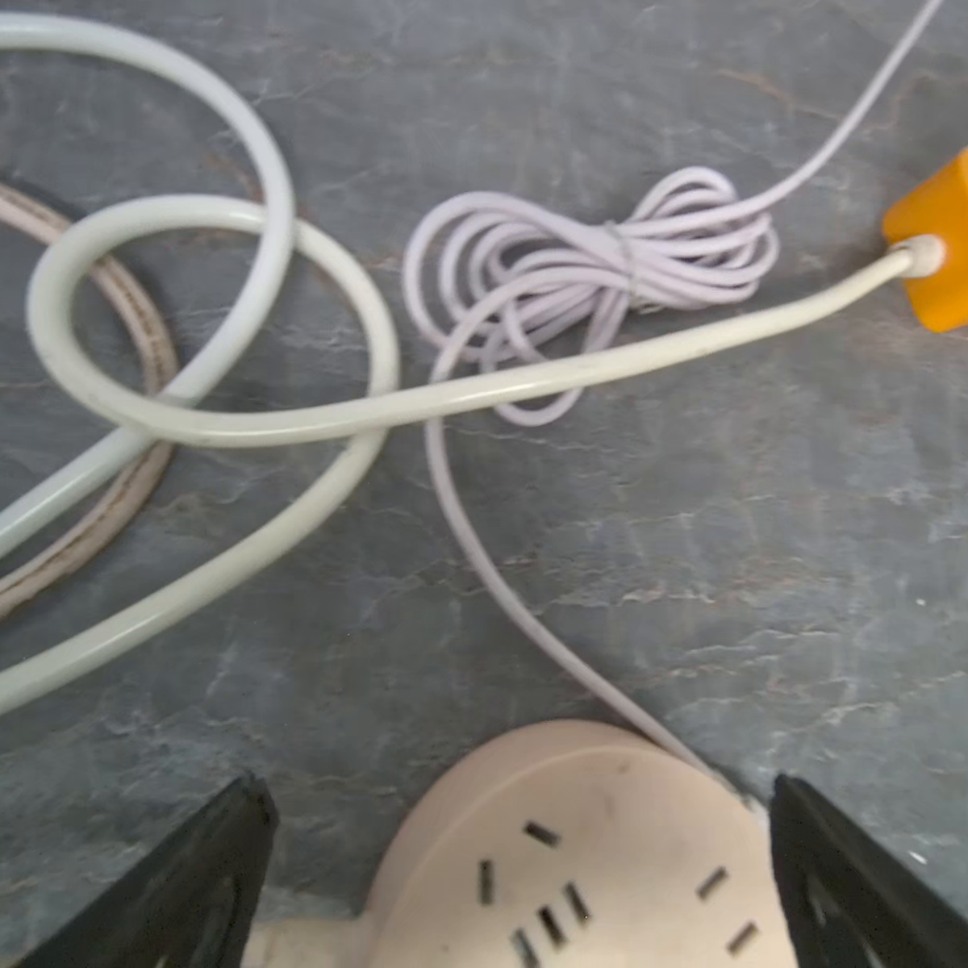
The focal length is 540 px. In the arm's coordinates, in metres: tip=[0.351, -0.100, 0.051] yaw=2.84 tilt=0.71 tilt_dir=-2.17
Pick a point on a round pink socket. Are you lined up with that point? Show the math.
Round pink socket: pixel (589, 862)
Spot straight below the gripper: (490, 771)
Error right in the image ~ 0.020 m
Error up in the image ~ -0.017 m
Image right, in the arm's axes = (cos(yaw), sin(yaw)) = (cos(2.84), sin(2.84)) = (-0.955, 0.297)
Image up, in the arm's axes = (-sin(yaw), cos(yaw)) = (-0.297, -0.955)
Move = error right * image right + error up * image up = 0.020 * (-0.955, 0.297) + (-0.017) * (-0.297, -0.955) = (-0.014, 0.022) m
Target = tip + move = (0.351, -0.100) + (-0.014, 0.022) = (0.337, -0.078) m
Length of the move = sqrt((-0.014)**2 + 0.022**2) = 0.026 m
Lined up (within 0.02 m)? 0.026 >= 0.02, so no
